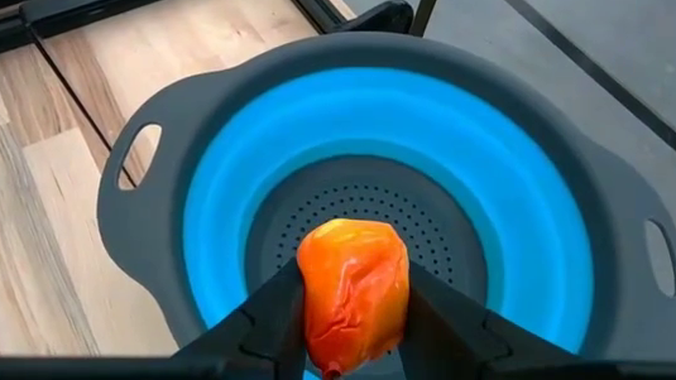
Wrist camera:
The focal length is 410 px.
estimated depth of the spot at pixel <110, 59>:
35.5cm
range to the orange-red fruit seen at <350, 287>:
8.7cm
range to the blue colander bowl seen at <514, 166>:
22.4cm
